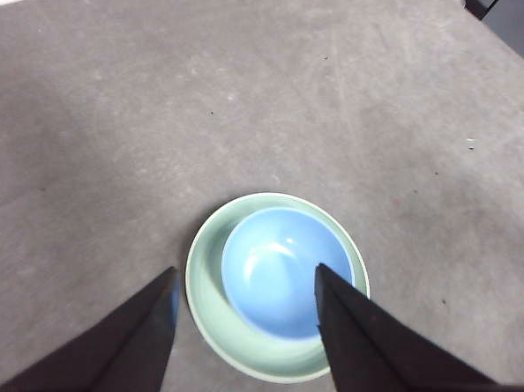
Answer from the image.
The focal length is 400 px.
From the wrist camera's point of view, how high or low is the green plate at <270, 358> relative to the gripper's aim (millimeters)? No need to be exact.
down: 237
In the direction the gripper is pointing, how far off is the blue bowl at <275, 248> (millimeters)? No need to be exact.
295
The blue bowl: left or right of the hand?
right
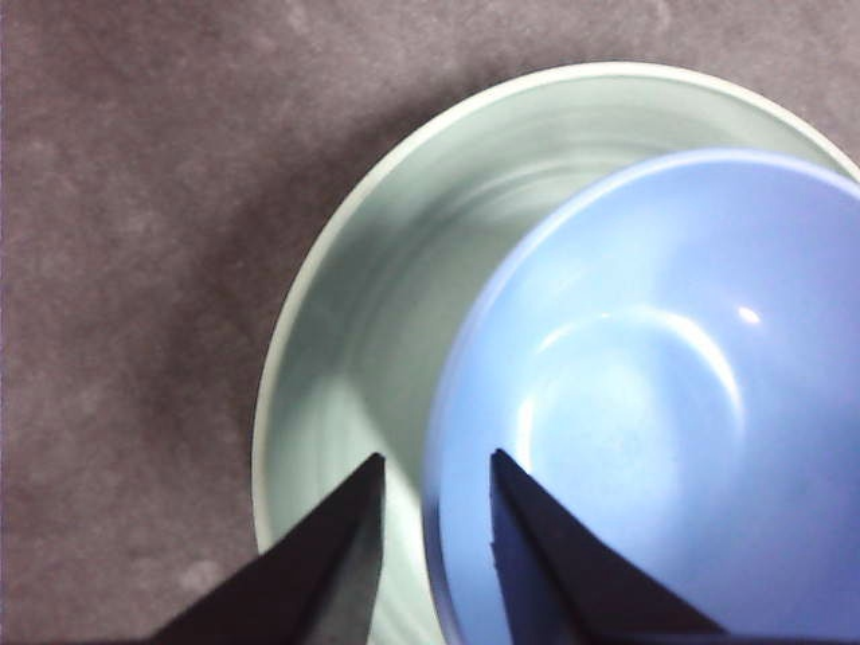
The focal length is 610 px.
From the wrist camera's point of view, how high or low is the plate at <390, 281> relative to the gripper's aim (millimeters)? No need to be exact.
up: 27
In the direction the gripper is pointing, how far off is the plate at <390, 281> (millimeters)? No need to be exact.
44
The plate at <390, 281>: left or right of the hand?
left
